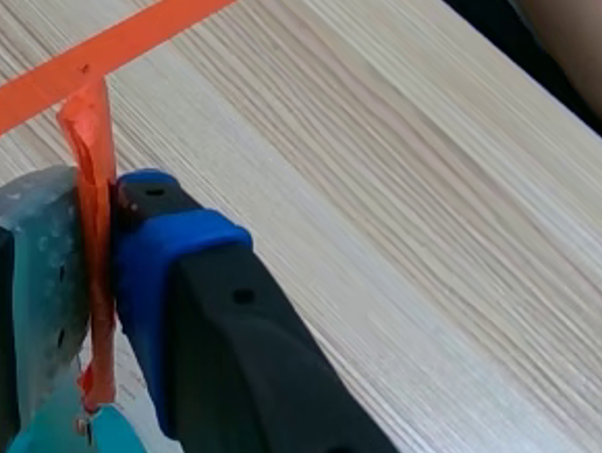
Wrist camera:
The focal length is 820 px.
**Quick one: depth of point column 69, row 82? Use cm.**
about 34.0 centimetres

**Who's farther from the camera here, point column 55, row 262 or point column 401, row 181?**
point column 401, row 181

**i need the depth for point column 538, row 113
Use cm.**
about 43.0 centimetres

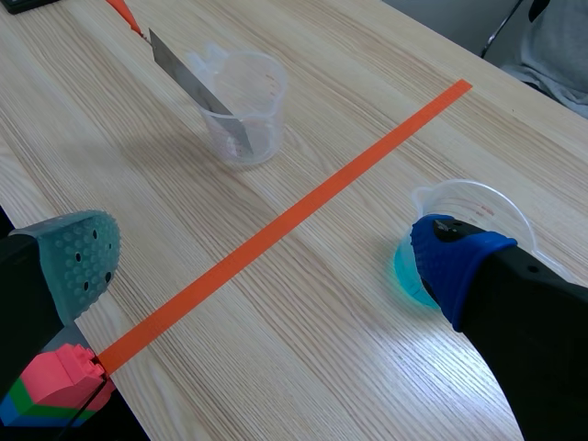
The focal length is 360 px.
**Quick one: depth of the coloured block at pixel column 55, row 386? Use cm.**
about 25.6 centimetres

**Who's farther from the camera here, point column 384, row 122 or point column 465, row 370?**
point column 384, row 122

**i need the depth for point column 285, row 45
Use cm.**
about 50.7 centimetres

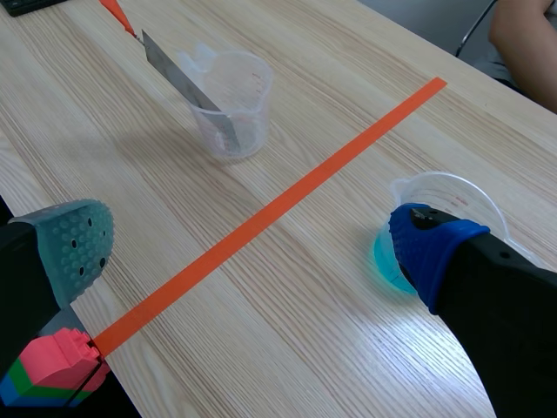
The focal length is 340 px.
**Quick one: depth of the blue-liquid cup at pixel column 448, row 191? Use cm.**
about 30.2 centimetres

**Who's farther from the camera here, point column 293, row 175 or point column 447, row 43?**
point column 447, row 43

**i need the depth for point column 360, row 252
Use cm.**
about 34.6 centimetres

